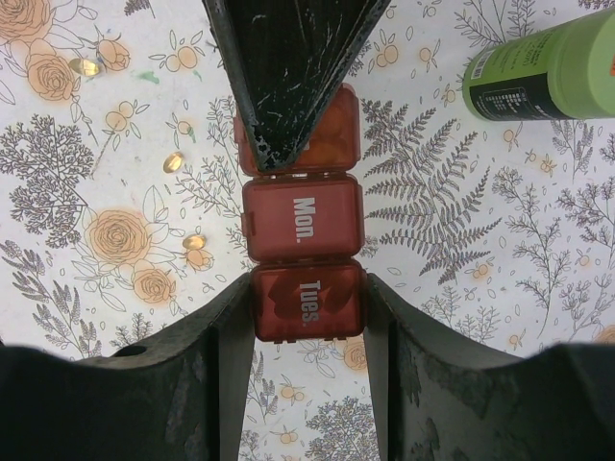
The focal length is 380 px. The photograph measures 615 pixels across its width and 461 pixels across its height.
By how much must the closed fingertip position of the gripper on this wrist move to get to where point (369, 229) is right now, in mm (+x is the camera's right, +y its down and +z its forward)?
(45, -23, 134)

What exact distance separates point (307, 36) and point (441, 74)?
0.198 m

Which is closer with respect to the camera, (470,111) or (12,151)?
(12,151)

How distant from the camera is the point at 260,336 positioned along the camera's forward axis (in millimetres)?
132

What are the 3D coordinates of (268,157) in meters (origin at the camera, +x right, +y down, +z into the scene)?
(-0.013, -0.023, 0.112)

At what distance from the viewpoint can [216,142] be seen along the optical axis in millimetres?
251

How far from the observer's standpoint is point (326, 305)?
128 millimetres

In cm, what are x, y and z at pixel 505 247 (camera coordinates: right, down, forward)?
(15.8, 1.0, 30.4)

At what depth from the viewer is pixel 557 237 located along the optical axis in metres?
0.309

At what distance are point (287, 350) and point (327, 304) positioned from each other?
0.619ft

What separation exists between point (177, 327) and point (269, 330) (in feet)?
0.147

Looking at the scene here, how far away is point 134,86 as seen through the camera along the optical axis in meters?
0.235

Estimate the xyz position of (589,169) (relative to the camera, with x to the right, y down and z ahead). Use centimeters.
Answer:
(22.1, -5.2, 29.6)

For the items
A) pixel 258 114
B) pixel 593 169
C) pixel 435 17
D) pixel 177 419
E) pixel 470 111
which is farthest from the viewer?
pixel 593 169

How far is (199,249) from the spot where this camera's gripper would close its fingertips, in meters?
0.143

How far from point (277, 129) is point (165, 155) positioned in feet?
0.549

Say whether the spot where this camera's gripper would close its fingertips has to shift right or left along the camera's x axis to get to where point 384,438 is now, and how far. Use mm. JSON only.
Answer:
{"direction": "right", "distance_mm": 22}

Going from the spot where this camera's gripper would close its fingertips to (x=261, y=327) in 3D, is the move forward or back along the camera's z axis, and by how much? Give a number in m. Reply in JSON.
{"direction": "back", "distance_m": 0.019}

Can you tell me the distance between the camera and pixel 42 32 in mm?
220

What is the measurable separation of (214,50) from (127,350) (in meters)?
0.213

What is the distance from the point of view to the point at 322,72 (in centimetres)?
10.1

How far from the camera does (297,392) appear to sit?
31.3cm

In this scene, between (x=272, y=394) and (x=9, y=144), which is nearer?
(x=9, y=144)

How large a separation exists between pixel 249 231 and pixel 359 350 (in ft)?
0.728

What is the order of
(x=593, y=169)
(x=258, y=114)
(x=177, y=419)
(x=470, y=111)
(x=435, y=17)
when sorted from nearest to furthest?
1. (x=177, y=419)
2. (x=258, y=114)
3. (x=435, y=17)
4. (x=470, y=111)
5. (x=593, y=169)

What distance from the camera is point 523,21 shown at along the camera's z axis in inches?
10.15
